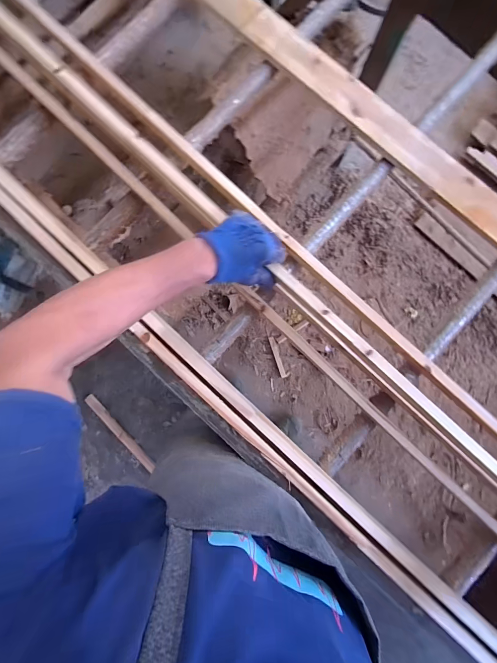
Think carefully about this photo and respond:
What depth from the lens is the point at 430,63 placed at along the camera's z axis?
5.498ft

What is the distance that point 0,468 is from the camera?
0.655 feet

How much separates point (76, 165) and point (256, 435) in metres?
1.48

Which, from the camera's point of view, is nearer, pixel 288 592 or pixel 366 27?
pixel 288 592

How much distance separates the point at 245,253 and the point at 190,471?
0.30m

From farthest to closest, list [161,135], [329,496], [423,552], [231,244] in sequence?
[423,552] → [161,135] → [329,496] → [231,244]

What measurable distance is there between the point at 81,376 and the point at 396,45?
160.2cm

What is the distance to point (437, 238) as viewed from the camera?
156.7cm

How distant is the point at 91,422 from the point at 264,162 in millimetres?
1270

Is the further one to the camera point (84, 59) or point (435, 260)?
point (435, 260)

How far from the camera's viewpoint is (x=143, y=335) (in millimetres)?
508

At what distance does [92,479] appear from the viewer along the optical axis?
1395mm

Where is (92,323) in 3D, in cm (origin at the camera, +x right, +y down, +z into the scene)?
(-15.3, -0.8, 31.3)

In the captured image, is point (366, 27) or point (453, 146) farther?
point (453, 146)

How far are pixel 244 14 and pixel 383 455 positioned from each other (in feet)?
5.10

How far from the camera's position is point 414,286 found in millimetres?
1550

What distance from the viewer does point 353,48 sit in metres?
1.01

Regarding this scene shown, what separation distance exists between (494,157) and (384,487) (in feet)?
5.41

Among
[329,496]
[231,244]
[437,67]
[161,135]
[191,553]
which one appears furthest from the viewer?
[437,67]

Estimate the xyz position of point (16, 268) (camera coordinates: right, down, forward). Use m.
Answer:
(-0.687, -0.186, 0.949)

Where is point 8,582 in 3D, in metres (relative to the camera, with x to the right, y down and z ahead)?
(-0.121, 0.127, 0.162)

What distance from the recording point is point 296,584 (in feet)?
0.92

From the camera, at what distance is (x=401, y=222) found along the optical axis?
5.191 feet
